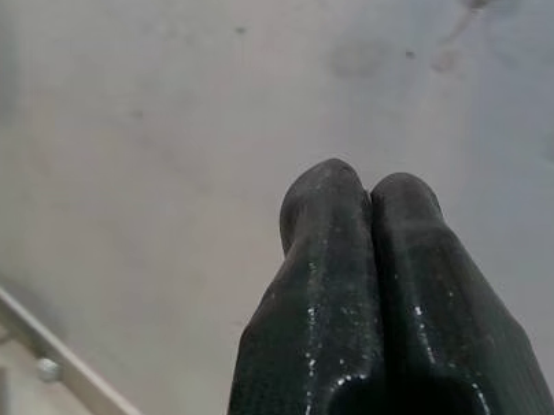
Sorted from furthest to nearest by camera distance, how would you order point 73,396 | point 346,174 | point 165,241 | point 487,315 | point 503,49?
point 73,396, point 165,241, point 503,49, point 346,174, point 487,315

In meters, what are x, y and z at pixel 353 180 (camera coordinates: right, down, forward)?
(0.013, -0.005, 0.092)

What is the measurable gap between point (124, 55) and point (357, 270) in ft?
2.86

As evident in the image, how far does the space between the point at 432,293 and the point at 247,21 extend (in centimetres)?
70.0

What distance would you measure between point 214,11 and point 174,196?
0.28m

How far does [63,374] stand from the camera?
45.06 inches

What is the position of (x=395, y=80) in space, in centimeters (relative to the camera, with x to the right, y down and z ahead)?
(12.9, -13.9, 59.4)

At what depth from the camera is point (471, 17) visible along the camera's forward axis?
1.743 feet

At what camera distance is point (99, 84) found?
2.987 feet

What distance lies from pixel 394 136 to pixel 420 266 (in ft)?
1.84

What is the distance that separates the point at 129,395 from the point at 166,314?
0.22m

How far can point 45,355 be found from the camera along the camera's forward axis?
1.17 meters

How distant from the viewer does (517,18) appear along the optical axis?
50.5 cm

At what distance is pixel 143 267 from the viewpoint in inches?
36.83

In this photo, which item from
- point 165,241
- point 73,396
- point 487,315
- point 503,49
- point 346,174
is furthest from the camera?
point 73,396

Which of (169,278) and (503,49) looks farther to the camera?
(169,278)

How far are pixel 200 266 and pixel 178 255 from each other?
4.6 centimetres

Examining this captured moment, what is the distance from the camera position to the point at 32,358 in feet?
3.93

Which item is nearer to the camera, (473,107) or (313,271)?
(313,271)

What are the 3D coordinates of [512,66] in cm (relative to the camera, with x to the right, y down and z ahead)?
(22.7, -13.6, 51.7)

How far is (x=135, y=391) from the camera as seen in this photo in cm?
102.1

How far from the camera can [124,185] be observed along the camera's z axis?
0.92m

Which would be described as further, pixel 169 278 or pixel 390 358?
pixel 169 278
